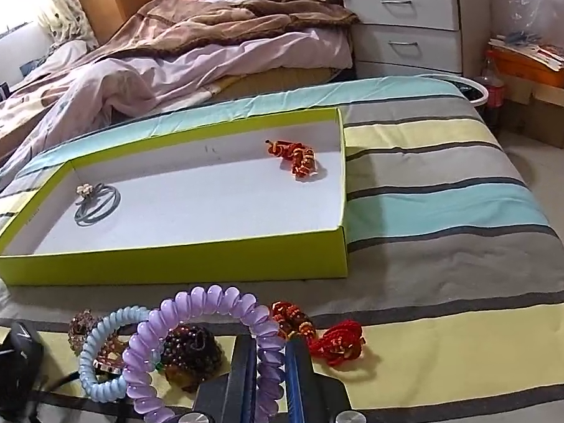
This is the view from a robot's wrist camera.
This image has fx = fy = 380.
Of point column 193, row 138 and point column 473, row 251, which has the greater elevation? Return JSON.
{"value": "point column 193, row 138"}

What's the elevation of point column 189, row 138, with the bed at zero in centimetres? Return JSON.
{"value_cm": 2.3}

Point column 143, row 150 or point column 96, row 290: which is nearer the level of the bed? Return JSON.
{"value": "point column 96, row 290"}

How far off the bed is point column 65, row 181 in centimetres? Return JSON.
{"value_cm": 1.7}

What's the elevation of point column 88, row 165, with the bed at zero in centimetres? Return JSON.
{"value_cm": 1.8}

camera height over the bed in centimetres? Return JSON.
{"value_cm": 15.3}

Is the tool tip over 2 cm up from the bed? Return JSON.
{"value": true}

